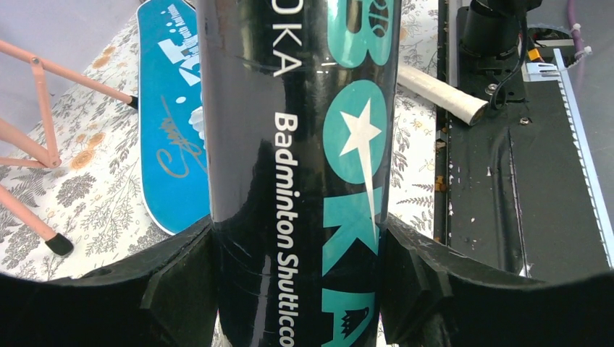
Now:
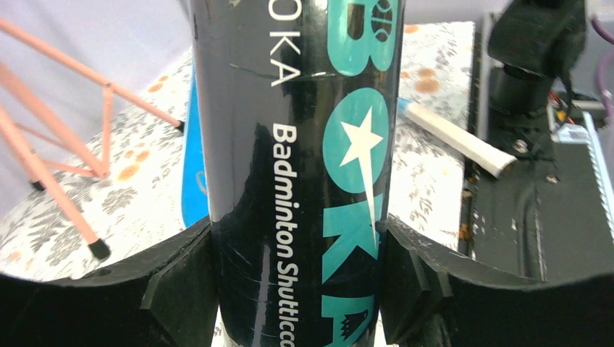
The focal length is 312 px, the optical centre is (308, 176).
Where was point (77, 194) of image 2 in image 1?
[28, 188]
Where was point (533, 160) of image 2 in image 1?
[506, 102]
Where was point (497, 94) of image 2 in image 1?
[467, 36]
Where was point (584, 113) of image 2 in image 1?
[554, 49]
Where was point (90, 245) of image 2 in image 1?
[48, 242]
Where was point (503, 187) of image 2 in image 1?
[476, 134]
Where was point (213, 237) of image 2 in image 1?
on the gripper
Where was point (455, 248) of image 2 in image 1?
[431, 202]
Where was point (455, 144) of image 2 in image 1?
[426, 94]
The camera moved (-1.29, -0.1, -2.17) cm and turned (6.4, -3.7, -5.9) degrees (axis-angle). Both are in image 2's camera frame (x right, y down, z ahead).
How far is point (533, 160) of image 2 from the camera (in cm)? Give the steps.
In image 1: (506, 102)
Lens distortion: small
With the camera's turn undone = (506, 102) rotated by (-6.4, 3.7, 5.9) degrees = (537, 158)
Parallax in x = 537 - 533 = 4 px, too small to triangulate
Depth by eye ≈ 37.0 cm
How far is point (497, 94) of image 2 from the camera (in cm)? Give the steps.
In image 1: (467, 36)
Lens distortion: small
With the camera's turn undone = (467, 36) rotated by (-6.4, 3.7, 5.9) degrees = (498, 89)
Parallax in y = 89 - 94 = -5 px, too small to triangulate
Depth by eye ≈ 41.5 cm
